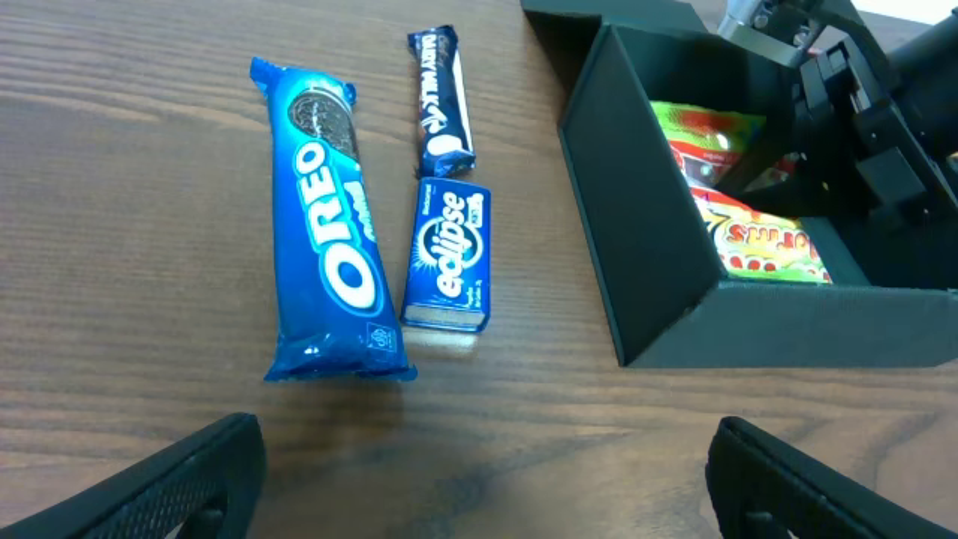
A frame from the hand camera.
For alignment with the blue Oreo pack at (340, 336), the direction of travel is left.
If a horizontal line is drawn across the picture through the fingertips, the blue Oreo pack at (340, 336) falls above it.
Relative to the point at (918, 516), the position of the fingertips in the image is higher.
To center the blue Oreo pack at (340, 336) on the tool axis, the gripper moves 52 mm left and 29 mm down.
